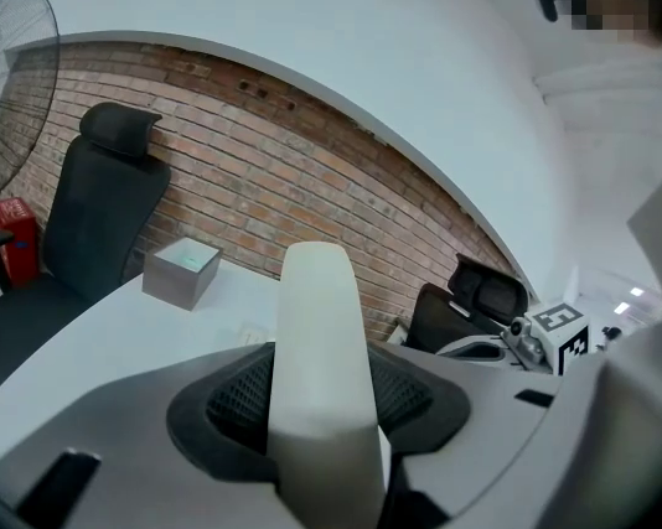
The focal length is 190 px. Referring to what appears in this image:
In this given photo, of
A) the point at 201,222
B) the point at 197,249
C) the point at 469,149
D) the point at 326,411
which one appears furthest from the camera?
the point at 469,149

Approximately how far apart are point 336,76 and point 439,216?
2.540 feet

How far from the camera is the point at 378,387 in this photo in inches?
3.75

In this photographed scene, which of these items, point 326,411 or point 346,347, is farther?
point 346,347

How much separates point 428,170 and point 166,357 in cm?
99.4

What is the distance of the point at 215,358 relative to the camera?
3.21 inches

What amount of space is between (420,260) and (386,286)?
0.753 feet

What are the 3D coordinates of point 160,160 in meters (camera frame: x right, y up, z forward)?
(-0.568, 0.340, 0.425)

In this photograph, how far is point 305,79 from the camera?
16.86 inches

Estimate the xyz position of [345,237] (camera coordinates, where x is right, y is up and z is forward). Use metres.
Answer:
(0.060, 0.113, 0.773)

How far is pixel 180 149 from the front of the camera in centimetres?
48.5

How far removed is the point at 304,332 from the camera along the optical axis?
0.102 meters

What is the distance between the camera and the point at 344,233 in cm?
76.6

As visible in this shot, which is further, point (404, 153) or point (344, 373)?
point (404, 153)

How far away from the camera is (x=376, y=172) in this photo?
711mm

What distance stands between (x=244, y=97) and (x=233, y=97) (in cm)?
4.2

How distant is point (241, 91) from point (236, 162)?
0.927 feet

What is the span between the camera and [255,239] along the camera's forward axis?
68.0 centimetres

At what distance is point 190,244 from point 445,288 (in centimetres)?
127.5

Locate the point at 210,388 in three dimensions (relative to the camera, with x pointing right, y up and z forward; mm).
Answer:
(-44, -48, 56)

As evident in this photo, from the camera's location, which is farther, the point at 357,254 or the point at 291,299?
the point at 357,254

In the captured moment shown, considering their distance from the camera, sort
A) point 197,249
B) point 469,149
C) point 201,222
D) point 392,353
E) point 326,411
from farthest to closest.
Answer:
point 469,149 > point 201,222 > point 197,249 > point 392,353 > point 326,411

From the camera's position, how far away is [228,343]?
1.130 ft
